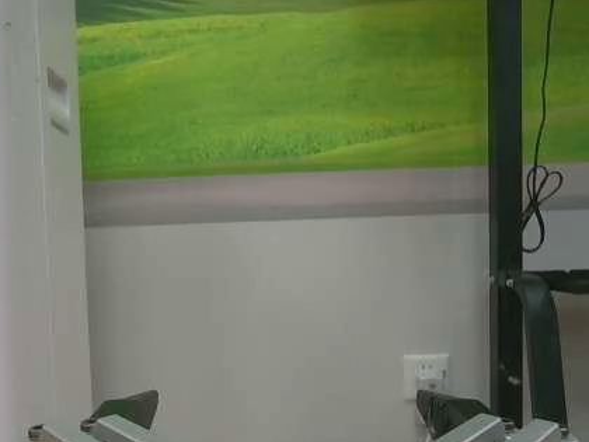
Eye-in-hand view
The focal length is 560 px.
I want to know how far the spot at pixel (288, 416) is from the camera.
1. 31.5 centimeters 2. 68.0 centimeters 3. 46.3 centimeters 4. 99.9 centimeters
4. 99.9 centimeters

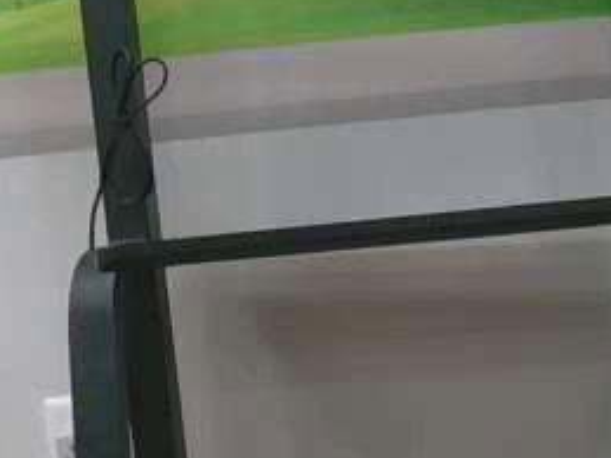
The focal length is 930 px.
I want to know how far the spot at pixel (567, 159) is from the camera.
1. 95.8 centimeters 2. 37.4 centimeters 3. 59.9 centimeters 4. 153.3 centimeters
1. 95.8 centimeters

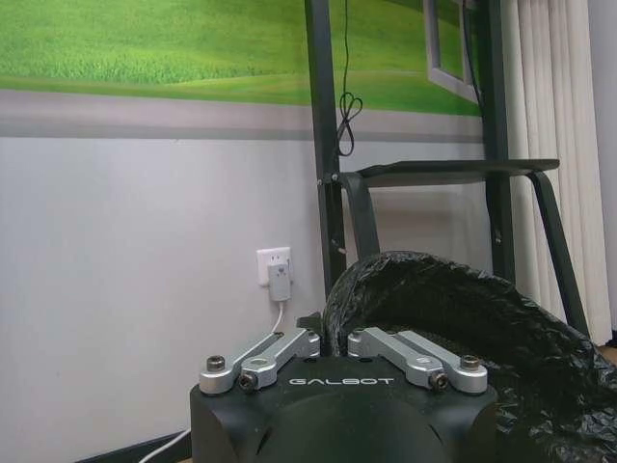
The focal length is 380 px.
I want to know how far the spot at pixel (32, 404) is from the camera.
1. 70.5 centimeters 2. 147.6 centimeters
1. 70.5 centimeters

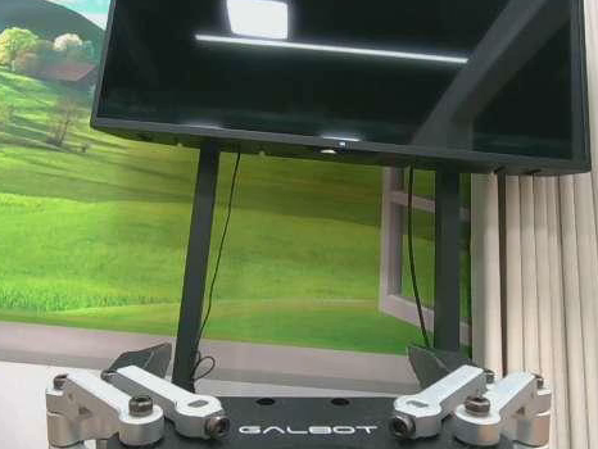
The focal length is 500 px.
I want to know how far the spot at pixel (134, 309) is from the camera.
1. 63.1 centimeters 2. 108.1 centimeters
2. 108.1 centimeters

